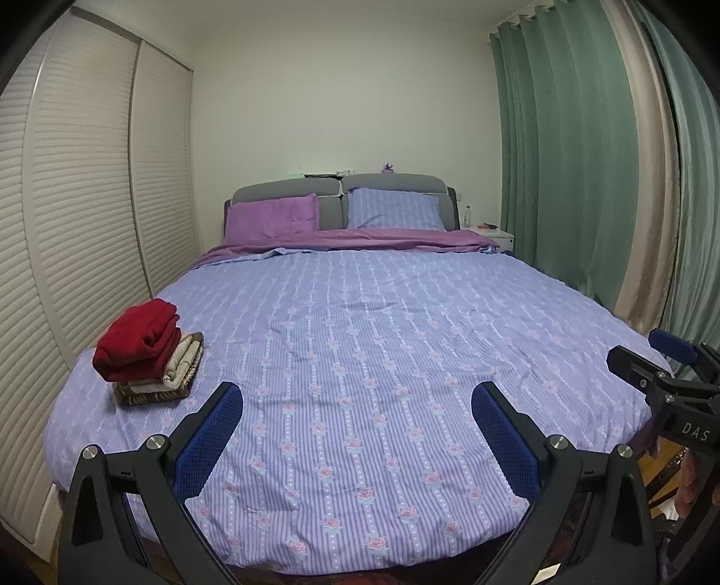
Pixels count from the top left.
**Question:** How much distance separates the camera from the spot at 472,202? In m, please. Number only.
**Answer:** 2.33

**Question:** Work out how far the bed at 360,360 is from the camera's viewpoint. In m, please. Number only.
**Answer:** 0.54

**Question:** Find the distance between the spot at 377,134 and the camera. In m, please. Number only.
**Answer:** 2.05

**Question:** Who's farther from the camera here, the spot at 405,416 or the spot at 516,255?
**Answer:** spot at 516,255

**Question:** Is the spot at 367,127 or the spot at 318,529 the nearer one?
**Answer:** spot at 318,529

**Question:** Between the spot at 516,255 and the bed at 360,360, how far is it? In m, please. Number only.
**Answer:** 2.27

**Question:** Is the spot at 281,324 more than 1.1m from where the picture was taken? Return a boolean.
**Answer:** False

